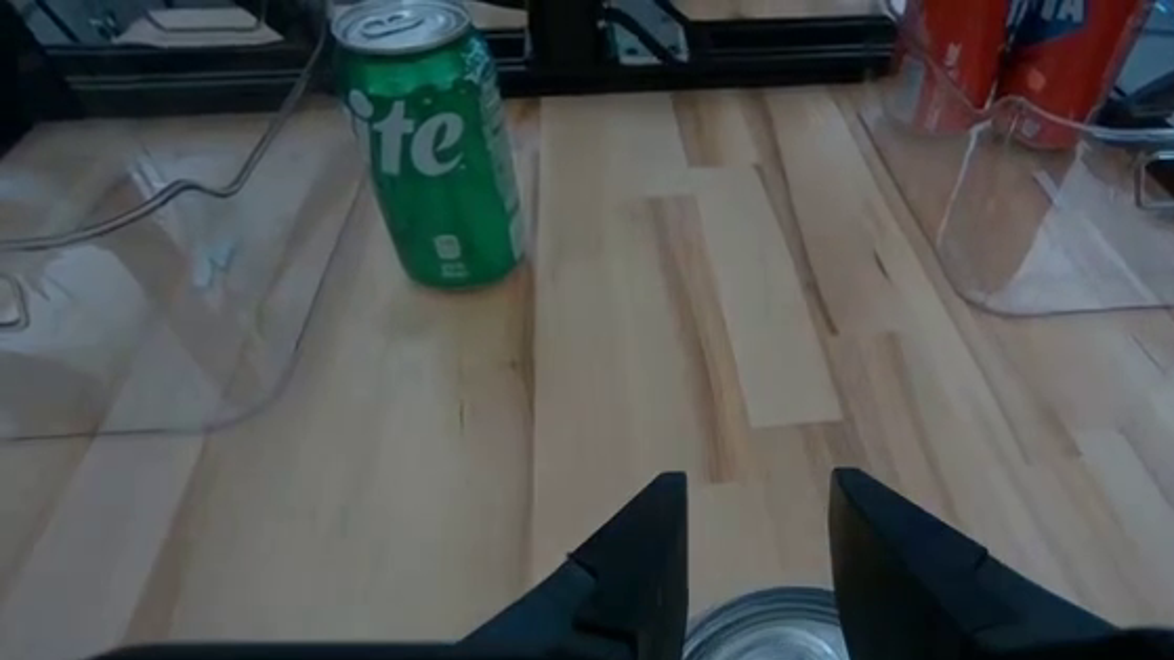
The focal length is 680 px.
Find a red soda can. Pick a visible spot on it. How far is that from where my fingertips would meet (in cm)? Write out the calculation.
Where the fingertips would meet: at (741, 497), depth ≈ 10.9 cm
Red soda can: at (954, 30), depth ≈ 40.2 cm
Forward = object depth − fingertip depth = 40.2 − 10.9 = 29.3 cm
Right of the fingertips ≈ 15.5 cm
Down from the fingertips ≈ -22.8 cm
Straight-line distance = √(forward² + right² + down²) = √(29.3² + 15.5² + (-22.8)²) = 40.2 cm
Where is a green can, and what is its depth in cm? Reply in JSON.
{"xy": [412, 53], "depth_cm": 26.2}
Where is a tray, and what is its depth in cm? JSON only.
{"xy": [1118, 223], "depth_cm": 39.2}
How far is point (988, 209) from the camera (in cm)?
40.1
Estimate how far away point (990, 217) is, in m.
0.396
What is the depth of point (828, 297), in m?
0.349
